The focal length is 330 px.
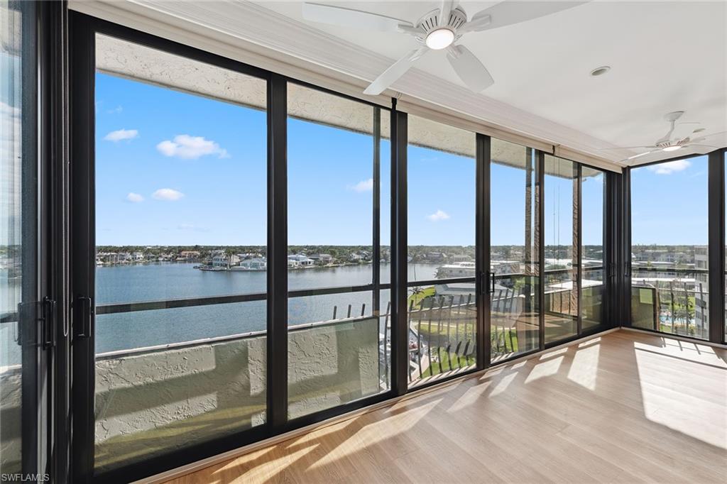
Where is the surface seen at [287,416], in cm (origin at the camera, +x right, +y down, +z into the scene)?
(-52, 120, 230)

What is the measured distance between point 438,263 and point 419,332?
65 centimetres

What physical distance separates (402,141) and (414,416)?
217 cm

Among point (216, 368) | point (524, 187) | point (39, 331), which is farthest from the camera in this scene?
point (524, 187)

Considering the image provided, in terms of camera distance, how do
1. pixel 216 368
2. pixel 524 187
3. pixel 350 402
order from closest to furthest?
pixel 216 368
pixel 350 402
pixel 524 187

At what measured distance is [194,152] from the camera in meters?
2.05

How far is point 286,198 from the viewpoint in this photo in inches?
90.2

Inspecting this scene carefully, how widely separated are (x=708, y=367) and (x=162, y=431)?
501 cm

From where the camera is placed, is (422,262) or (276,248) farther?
(422,262)

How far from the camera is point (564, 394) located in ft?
9.39

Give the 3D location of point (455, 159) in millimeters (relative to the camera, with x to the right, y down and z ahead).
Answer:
(887, -798, 3215)

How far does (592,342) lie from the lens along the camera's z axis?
441 centimetres

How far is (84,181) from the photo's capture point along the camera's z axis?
1.72 m

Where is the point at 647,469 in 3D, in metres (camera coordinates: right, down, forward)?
(1.64, 1.31, 1.92)

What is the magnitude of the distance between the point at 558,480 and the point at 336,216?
2098 millimetres

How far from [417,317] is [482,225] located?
1.16 meters

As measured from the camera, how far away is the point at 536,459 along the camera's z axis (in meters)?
2.02

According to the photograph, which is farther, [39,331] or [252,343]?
[252,343]

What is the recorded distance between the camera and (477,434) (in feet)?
7.50

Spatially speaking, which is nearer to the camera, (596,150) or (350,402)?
(350,402)

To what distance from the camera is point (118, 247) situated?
184 cm

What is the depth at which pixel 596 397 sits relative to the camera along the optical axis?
2.81 meters

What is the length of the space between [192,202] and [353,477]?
1867mm
